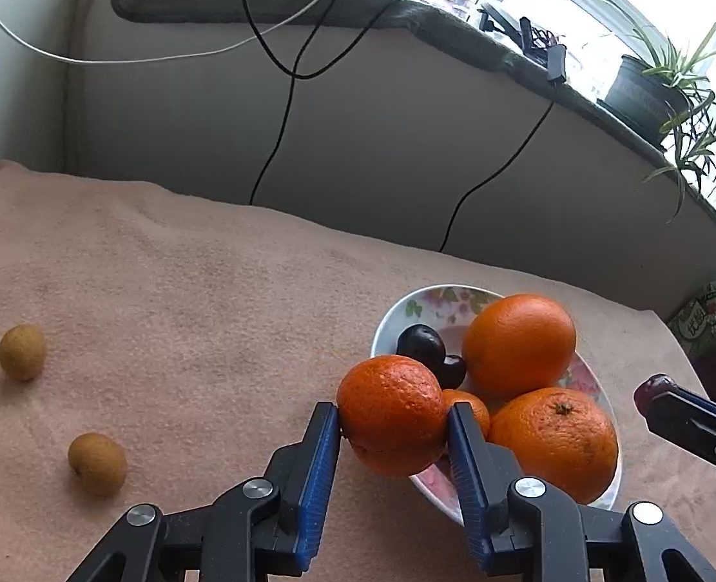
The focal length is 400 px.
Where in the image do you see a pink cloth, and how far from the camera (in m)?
(175, 296), 0.219 m

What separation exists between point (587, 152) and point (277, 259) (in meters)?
0.424

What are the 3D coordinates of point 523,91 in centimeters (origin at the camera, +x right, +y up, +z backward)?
(18.2, 22.9, -38.0)

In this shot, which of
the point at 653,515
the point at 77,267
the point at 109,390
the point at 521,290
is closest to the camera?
the point at 653,515

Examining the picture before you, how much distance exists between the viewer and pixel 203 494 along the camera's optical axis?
14.7cm

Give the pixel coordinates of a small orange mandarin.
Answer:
[391, 412]

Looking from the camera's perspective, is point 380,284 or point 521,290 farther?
point 521,290

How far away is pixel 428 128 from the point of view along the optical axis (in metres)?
0.402

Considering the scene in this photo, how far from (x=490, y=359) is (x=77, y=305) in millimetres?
239

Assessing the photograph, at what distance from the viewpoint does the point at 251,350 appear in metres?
0.210

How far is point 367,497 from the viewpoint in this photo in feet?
0.562

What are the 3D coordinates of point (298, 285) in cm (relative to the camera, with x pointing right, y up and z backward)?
(-3.9, 0.4, -25.9)

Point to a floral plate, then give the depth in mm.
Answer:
[402,315], 229 mm

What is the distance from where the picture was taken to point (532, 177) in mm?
454

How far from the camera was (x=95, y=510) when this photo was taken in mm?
121

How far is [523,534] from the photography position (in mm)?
63

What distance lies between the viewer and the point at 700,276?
0.636 m

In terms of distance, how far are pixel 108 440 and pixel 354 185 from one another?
0.370 m

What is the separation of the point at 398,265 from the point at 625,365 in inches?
10.24

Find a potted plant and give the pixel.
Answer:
(660, 83)

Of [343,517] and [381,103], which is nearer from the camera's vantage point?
[343,517]
